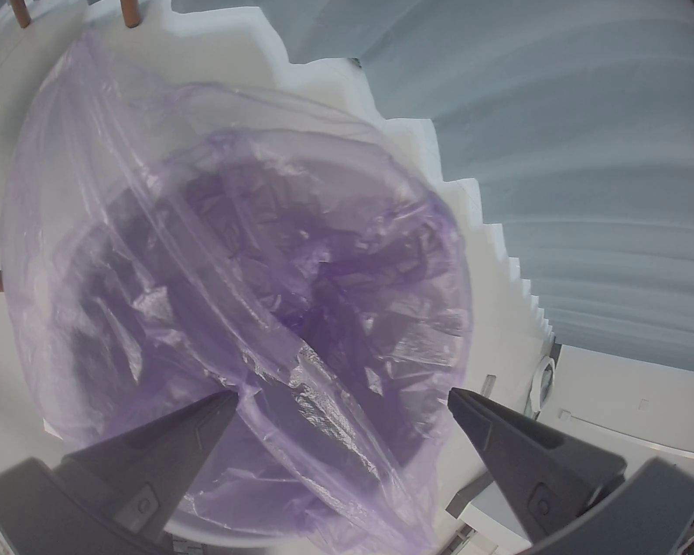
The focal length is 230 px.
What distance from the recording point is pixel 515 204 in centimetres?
46.7

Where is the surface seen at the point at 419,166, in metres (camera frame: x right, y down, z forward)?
(0.162, -0.246, 0.458)

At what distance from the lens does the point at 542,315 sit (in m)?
1.12

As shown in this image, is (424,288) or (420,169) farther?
(420,169)

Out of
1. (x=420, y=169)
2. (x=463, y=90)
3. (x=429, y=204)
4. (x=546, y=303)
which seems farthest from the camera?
(x=546, y=303)

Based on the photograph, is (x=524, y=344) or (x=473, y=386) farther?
(x=524, y=344)

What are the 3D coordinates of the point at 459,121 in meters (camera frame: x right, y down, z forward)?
(0.224, -0.310, 0.370)

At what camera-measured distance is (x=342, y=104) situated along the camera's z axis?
347mm

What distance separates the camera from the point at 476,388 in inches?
27.73

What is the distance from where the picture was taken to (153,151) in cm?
20.8

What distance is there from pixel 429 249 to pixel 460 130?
41.1cm

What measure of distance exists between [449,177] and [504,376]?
93.0cm

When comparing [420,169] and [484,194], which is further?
[484,194]

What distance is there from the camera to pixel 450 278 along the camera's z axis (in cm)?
13.7

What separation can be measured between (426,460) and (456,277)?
0.456ft

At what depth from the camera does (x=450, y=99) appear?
1.023 ft

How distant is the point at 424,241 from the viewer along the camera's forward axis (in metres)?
0.12

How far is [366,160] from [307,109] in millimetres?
322

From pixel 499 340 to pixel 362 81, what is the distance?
923 millimetres

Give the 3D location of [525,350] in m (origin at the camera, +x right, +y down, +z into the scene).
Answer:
(0.963, 0.384, 0.991)

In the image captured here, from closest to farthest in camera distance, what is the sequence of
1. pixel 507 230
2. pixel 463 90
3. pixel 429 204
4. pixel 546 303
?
1. pixel 429 204
2. pixel 463 90
3. pixel 507 230
4. pixel 546 303

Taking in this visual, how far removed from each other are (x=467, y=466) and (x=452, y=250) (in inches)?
50.43

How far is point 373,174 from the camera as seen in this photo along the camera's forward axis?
9.6 centimetres
